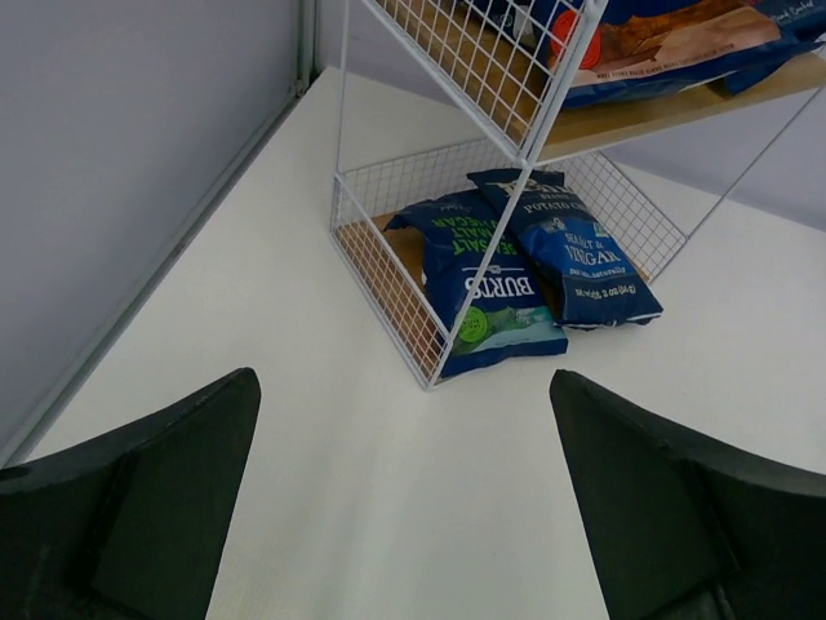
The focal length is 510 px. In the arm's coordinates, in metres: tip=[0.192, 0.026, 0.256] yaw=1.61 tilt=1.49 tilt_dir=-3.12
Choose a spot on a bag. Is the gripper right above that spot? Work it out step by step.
Bag: pixel (509, 322)
Going straight down, the gripper lands at: (344, 547)
Error right in the image ≈ 0.123 m
Error up in the image ≈ 0.175 m
Image right, in the arm's axes = (cos(yaw), sin(yaw)) = (cos(1.61), sin(1.61)) = (-0.039, 0.999)
Image up, in the arm's axes = (-sin(yaw), cos(yaw)) = (-0.999, -0.039)
Move = error right * image right + error up * image up = 0.123 * (-0.039, 0.999) + 0.175 * (-0.999, -0.039) = (-0.180, 0.116) m
Target = tip + move = (0.192, 0.026) + (-0.180, 0.116) = (0.012, 0.142) m
Length of the move = sqrt((-0.180)^2 + 0.116^2) = 0.214 m
Lined up (within 0.02 m)? 0.214 >= 0.02, so no
